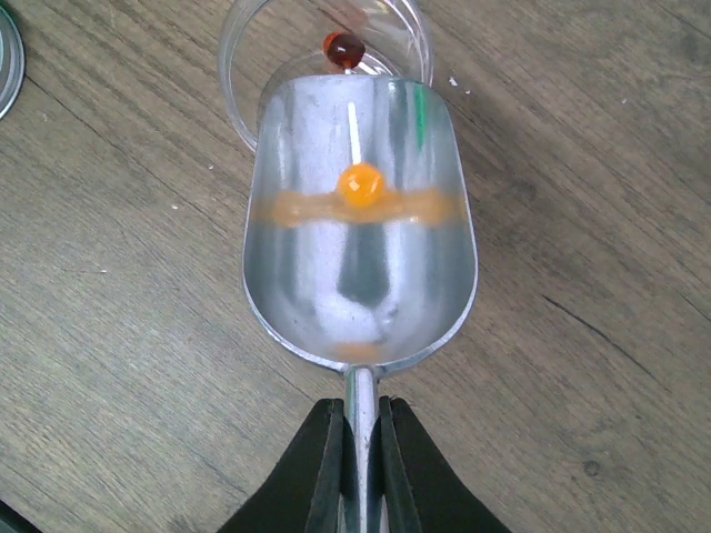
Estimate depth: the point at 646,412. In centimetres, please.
21.8
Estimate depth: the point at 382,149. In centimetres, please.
12.2
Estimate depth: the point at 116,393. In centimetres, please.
21.9
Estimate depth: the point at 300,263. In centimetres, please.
11.0
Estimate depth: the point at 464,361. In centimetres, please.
22.0
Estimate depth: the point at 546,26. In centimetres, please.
22.6
